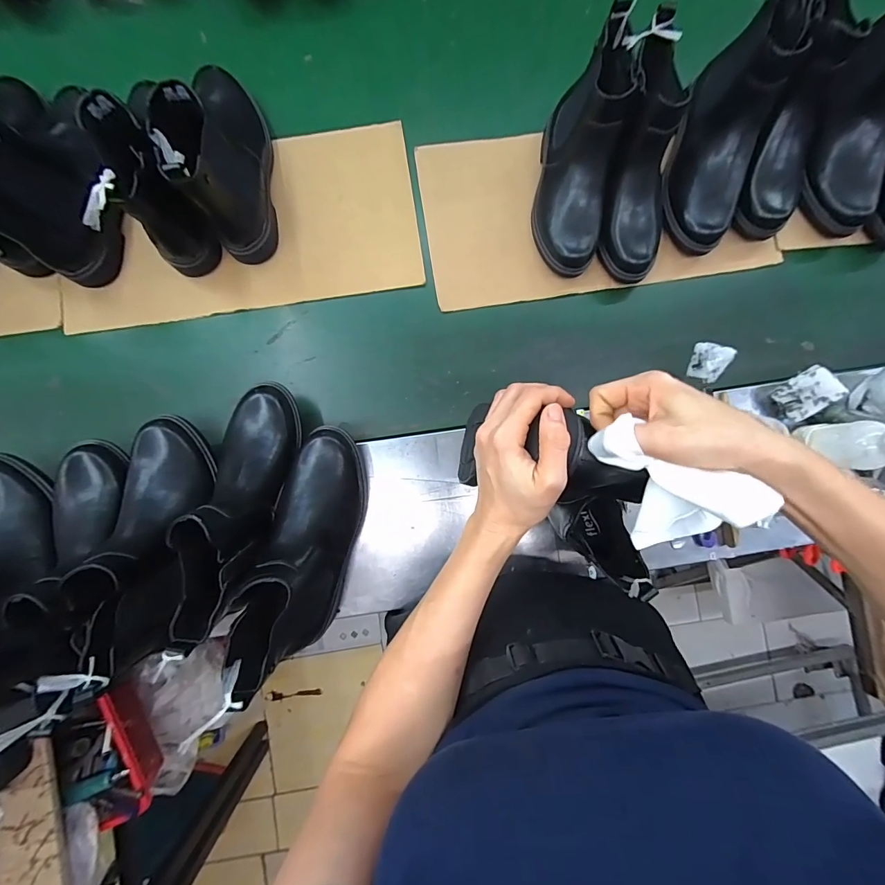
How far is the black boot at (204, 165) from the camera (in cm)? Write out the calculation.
Edge pixels: (199, 70), (266, 261)
Real size ≈ 25.5 cm
Size in the image = √((266 − 199)² + (261 − 70)²) = 202 px
Focal length ≈ 400 px
Distance = focal length × real size / size in the image = 400 × 25.5 / 202 = 50.5 cm
